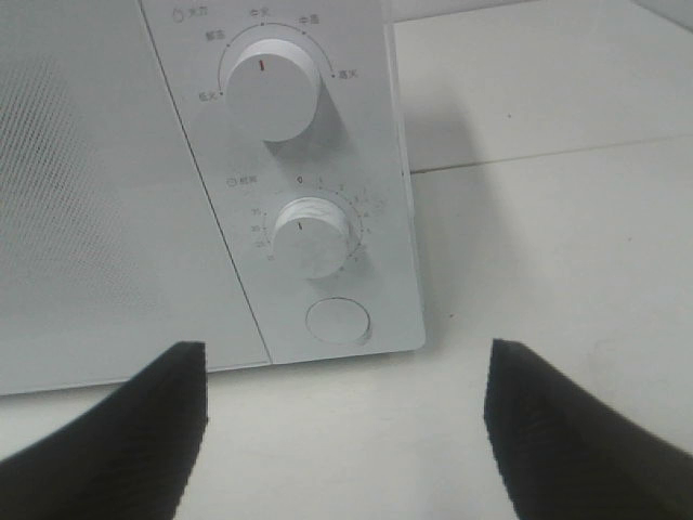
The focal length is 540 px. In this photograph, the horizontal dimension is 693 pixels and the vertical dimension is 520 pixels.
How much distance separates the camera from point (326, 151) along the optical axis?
0.243 m

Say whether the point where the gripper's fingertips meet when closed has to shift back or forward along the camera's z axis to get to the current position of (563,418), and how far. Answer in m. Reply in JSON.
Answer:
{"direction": "back", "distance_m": 0.035}

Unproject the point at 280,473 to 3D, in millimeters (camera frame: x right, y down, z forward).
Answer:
(-34, 122, 284)

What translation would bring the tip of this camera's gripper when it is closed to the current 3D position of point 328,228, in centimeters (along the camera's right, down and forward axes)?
(-0.9, -3.6, 12.7)

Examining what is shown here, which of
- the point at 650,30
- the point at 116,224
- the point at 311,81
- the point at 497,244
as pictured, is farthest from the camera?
the point at 650,30

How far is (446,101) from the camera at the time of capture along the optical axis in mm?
661

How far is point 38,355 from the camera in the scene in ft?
1.068

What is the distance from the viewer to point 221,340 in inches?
12.35

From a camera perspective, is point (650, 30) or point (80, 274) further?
point (650, 30)

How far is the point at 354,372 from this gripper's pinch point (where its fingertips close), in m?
0.216

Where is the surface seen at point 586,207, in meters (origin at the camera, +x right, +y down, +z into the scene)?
(0.187, -0.025, 0.425)

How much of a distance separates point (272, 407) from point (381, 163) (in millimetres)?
166

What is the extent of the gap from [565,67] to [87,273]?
1.997 ft

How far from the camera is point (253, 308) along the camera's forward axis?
0.299 metres

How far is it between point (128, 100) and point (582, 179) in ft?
1.212

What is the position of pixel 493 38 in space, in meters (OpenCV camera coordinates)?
(0.226, -0.310, 0.839)

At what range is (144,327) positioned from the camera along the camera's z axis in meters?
0.311

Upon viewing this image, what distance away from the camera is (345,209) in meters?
0.260

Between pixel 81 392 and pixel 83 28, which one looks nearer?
pixel 83 28

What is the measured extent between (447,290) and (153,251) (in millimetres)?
196

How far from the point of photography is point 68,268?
11.39 inches

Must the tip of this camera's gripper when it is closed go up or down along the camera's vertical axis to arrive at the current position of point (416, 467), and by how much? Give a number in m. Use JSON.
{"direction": "down", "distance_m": 0.082}

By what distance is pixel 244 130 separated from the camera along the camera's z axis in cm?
22.3

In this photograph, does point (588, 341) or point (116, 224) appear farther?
point (588, 341)

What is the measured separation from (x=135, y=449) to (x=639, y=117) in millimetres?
566

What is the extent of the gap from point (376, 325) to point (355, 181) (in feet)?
0.299

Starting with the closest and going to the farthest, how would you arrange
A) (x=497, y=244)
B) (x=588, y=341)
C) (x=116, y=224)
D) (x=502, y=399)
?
(x=502, y=399) → (x=116, y=224) → (x=588, y=341) → (x=497, y=244)
